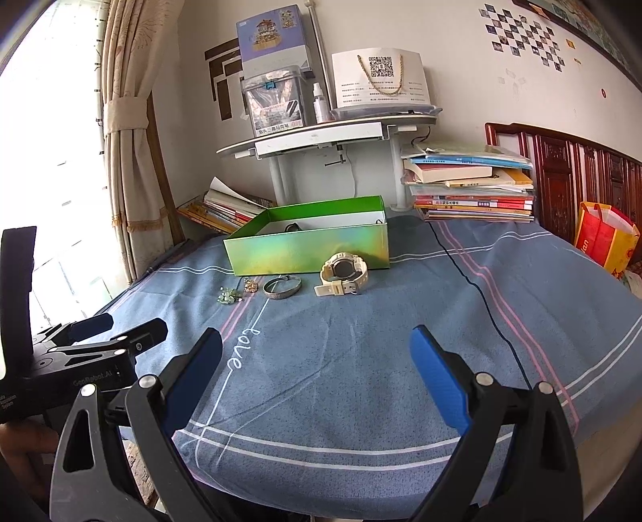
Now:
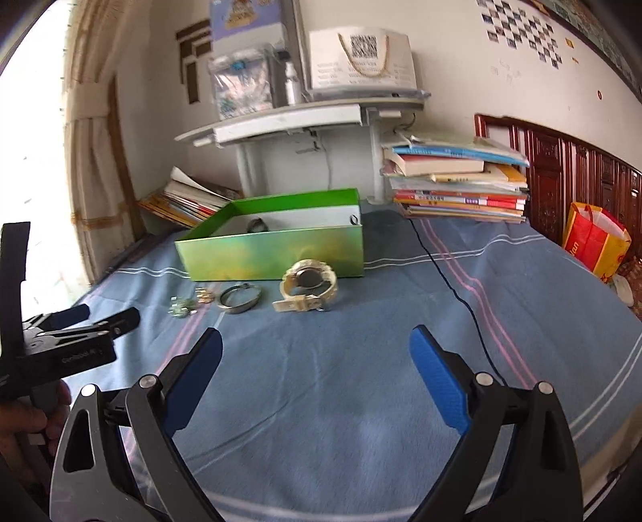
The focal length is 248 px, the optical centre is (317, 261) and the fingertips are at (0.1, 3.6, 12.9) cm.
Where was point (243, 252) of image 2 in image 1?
[284, 249]
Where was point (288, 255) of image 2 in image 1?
[324, 251]
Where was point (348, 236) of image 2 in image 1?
[375, 234]
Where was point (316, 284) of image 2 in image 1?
[349, 274]
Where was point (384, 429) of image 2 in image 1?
[411, 378]
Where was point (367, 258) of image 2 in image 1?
[392, 254]
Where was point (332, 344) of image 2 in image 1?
[366, 318]
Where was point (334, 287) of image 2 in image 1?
[365, 274]
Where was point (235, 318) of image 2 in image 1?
[280, 302]
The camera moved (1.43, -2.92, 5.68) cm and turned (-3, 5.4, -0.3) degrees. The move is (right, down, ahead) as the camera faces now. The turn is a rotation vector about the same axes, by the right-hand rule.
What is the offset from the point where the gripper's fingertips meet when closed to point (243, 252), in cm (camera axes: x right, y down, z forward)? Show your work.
Match in image 1: (284, 249)
Lens distortion: too large to triangulate
Depth by eye ~ 32.9 cm
Right of the camera ~ -10.1 cm
Down from the camera ~ -1.2 cm
From the fingertips = (right, down, depth) - fingertips = (-10.1, -1.2, 32.9) - (0.1, 3.6, 12.9) = (-10.2, -4.8, 20.0) cm
Between the fingers? no
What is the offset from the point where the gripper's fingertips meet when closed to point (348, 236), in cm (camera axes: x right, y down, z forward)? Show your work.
Match in image 1: (375, 234)
Lens distortion: too large to triangulate
Depth by eye ~ 30.1 cm
Right of the camera = (x - centre x) * depth / focal length = (348 - 317) * 30.1 / 248 = 3.8 cm
Down from the camera = (y - centre y) * depth / focal length = (236 - 261) * 30.1 / 248 = -3.0 cm
From the fingertips = (right, down, depth) - fingertips = (3.8, -3.0, 30.1) - (0.1, 3.6, 12.9) = (3.7, -6.6, 17.2) cm
Between the fingers? no
